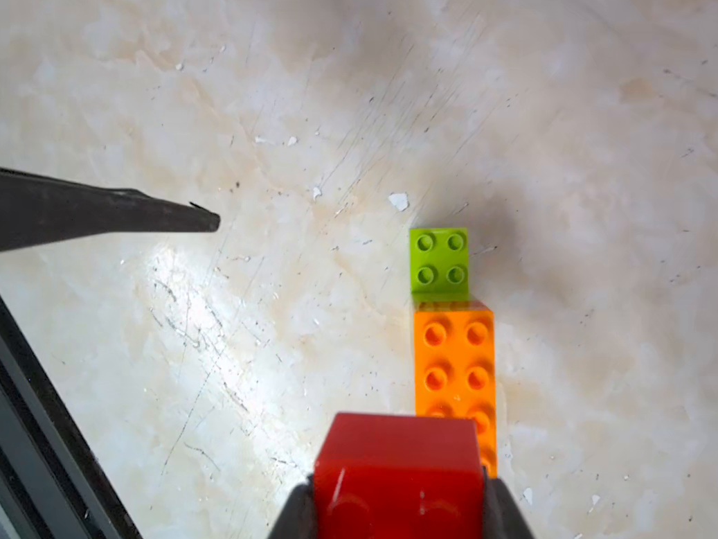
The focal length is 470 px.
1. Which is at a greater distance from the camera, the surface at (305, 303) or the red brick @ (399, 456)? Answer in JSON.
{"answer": "surface at (305, 303)"}
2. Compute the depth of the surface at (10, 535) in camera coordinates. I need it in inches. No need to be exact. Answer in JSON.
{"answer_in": 13}
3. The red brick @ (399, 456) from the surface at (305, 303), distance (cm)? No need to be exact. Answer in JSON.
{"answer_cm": 23}
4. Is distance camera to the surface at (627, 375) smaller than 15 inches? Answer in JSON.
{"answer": true}
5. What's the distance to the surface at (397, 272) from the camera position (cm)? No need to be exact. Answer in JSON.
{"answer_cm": 31}
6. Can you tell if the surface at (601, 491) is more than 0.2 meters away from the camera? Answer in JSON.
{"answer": true}
